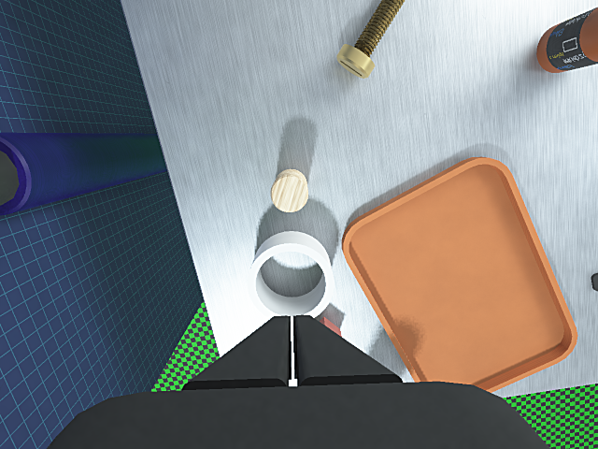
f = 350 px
Q1. In the direction the gripper is pointing, how far off is the bolt? Use cm. Roughly is fine.
A1. 25 centimeters

Q2. how much further does the gripper need to advance to be level with the tray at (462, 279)
Use cm. Roughly is fine.
A2. 28 centimeters

Q3. How far would the fingers have to move in a straight line to touch the cylinder? Use cm. Roughly is fine.
A3. 22 centimeters

